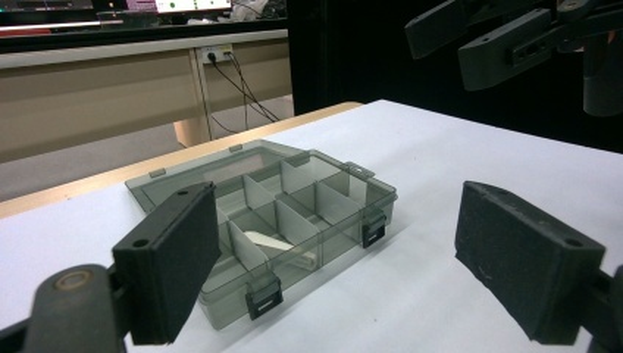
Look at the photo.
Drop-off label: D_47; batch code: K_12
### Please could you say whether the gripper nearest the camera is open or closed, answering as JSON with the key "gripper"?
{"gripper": "open"}

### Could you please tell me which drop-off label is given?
The drop-off label is D_47.

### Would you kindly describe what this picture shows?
A robot's dark gripper jaws are in front of an open, translucent grey compartment case holding a pale object, on a white-covered table, with a desk and cables in the background.

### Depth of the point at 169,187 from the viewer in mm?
401

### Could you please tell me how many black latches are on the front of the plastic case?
There are two black latches on the front of the case.

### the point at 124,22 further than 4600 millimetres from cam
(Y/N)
N

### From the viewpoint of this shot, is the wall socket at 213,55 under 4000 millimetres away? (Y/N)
Y

